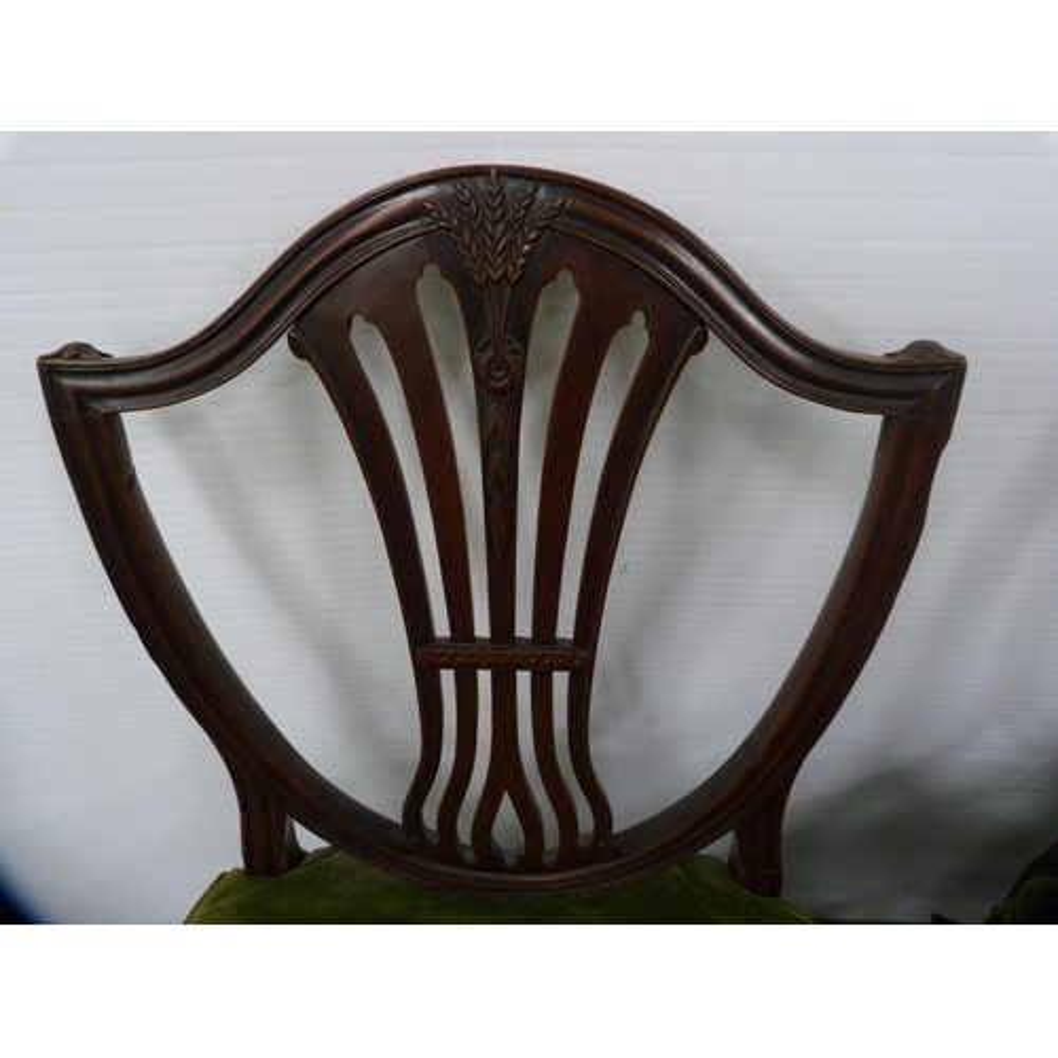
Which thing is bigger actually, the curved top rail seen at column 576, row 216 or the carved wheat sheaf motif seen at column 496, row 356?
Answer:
the curved top rail
